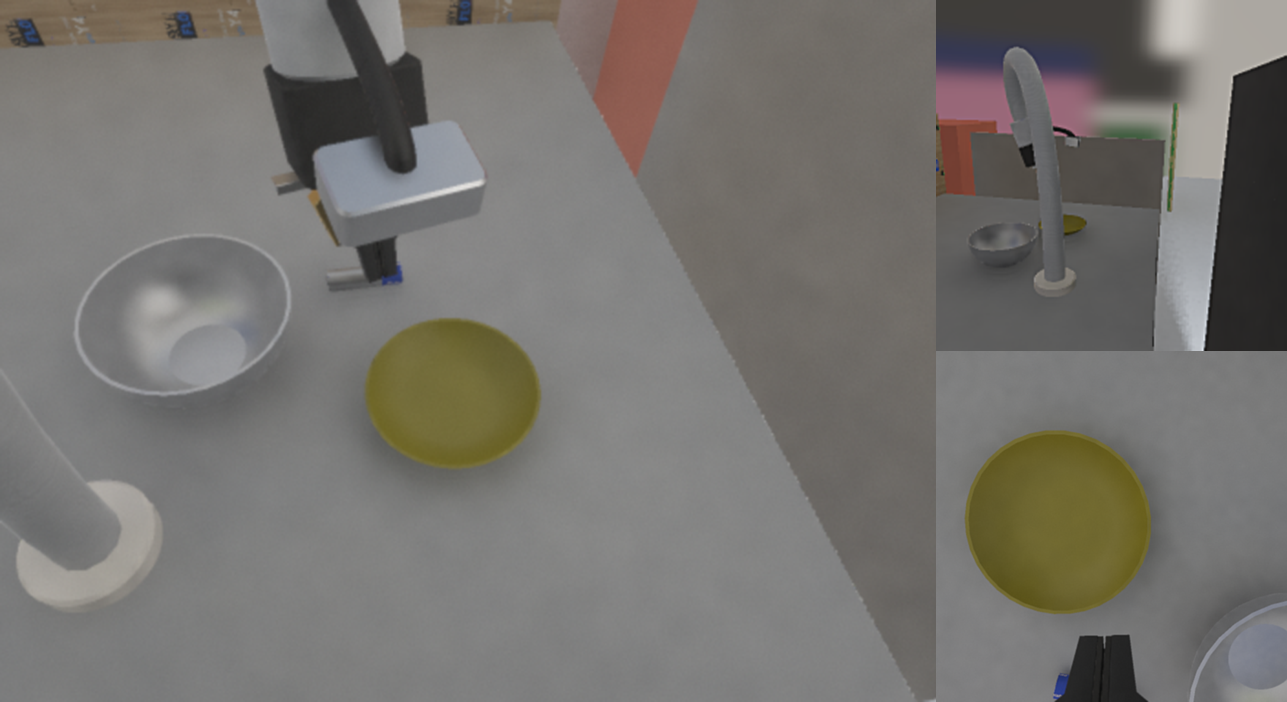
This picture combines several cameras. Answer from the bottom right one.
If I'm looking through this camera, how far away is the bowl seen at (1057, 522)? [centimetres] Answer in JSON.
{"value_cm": 27.4}
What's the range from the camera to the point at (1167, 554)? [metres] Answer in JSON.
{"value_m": 0.277}
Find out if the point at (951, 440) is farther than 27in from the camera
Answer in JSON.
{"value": false}
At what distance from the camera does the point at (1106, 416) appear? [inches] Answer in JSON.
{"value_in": 10.4}
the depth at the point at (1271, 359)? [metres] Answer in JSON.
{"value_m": 0.250}
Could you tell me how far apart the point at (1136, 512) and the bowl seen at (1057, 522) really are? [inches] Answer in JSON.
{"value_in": 2.7}
